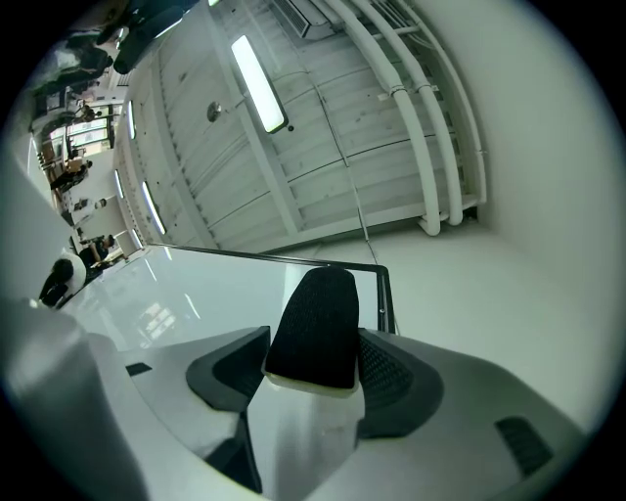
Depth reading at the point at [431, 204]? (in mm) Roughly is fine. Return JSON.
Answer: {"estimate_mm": 781}
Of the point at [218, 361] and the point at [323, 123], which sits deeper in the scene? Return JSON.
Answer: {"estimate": "point at [323, 123]"}
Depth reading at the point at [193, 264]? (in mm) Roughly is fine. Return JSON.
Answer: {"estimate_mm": 345}
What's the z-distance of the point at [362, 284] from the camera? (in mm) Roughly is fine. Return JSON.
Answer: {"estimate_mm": 228}
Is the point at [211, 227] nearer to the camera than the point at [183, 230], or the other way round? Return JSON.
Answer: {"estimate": "point at [211, 227]"}
